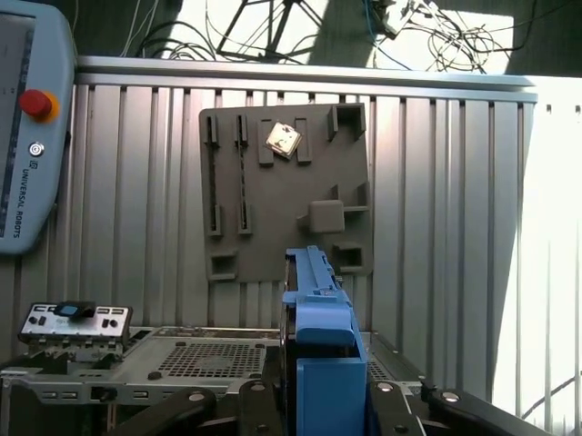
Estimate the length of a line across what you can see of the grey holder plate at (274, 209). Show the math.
True size ≈ 20.5 cm
Edges: (201, 200), (371, 190)
Size in the image = √((371 − 201)² + (200 − 190)²) = 170 px
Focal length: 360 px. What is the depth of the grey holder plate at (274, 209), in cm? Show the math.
Depth = focal length × true size / size in the image = 360 × 20.5 / 170 = 43.4 cm
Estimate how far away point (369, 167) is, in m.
0.463
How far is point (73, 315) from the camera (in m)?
0.304
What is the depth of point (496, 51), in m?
1.326
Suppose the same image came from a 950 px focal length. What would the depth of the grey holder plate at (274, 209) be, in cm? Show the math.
Depth = focal length × true size / size in the image = 950 × 20.5 / 170 = 114.6 cm
